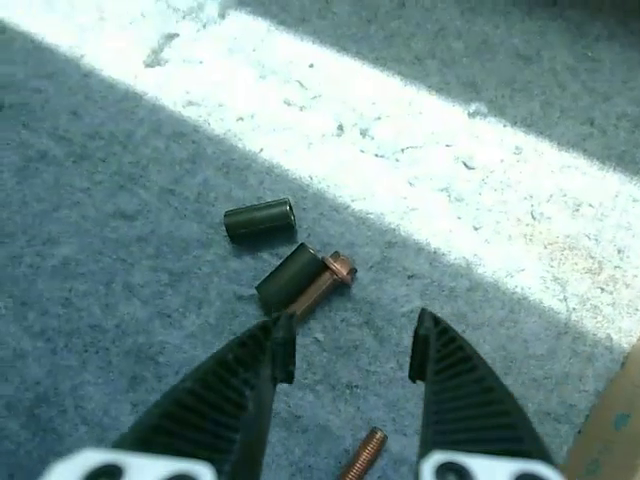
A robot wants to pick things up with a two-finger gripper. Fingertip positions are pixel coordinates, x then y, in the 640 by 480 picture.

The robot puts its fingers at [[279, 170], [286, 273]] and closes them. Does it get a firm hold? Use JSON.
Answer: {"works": false, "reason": "blocked"}

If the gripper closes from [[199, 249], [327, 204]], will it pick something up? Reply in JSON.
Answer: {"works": true}

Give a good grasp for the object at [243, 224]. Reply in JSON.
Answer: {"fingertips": [[205, 277], [315, 169]]}

